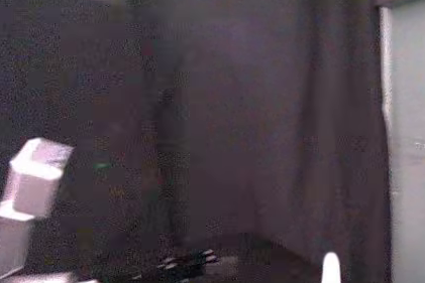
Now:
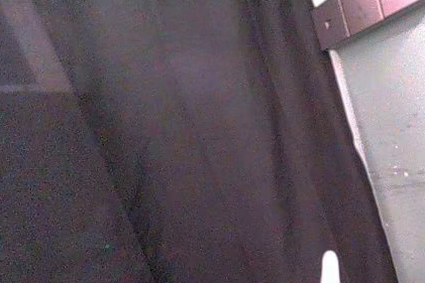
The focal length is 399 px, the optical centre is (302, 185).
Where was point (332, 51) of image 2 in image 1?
[385, 9]
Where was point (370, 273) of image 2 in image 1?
[369, 235]
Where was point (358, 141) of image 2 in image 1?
[388, 105]
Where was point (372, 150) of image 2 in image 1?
[399, 117]
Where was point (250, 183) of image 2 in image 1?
[274, 121]
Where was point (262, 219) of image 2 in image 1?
[278, 159]
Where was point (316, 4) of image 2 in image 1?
out of view
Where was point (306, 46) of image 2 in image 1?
out of view
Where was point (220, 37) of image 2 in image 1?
out of view
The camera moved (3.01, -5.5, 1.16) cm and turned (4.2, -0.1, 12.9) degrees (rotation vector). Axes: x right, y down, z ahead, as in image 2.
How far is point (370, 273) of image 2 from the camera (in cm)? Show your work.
Match in image 1: (369, 235)
Lens distortion: small
Without the rotation = (369, 235) rotated by (-4.2, 0.1, -12.9) degrees = (383, 248)
Shift in y = 248 − 273 = -25 px
Pixels from centre = 248 − 185 = 63 px
Depth = (focal length × move down − pixels from centre × move ahead) / shift = (399 × (-5.5) − 63 × 1.16) / (-25) = (-2194.5 − 73.08) / (-25) = -2267.58 / (-25) = 90.7 cm
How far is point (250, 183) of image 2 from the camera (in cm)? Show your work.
Match in image 1: (274, 121)
Lens distortion: small
Without the rotation = (274, 121) rotated by (-4.2, 0.1, -12.9) degrees = (265, 158)
Shift in y = 158 − 183 = -25 px
Pixels from centre = 158 − 185 = -27 px
Depth = (focal length × move down − pixels from centre × move ahead) / shift = (399 × (-5.5) − (-27) × 1.16) / (-25) = (-2194.5 − (-31.32)) / (-25) = -2163.18 / (-25) = 86.5 cm
